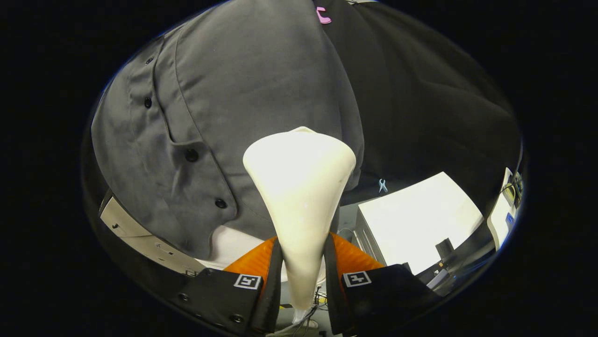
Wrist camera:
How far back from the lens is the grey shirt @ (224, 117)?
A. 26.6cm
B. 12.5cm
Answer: B. 12.5cm
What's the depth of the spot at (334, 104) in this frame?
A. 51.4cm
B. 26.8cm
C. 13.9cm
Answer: C. 13.9cm
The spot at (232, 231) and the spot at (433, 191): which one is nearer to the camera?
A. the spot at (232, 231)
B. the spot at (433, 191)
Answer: A. the spot at (232, 231)
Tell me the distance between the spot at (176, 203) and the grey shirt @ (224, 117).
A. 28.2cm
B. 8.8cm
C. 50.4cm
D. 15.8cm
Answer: D. 15.8cm
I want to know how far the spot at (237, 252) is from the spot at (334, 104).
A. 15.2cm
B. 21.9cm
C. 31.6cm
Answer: C. 31.6cm
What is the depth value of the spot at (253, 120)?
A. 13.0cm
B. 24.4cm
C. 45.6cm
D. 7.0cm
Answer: A. 13.0cm
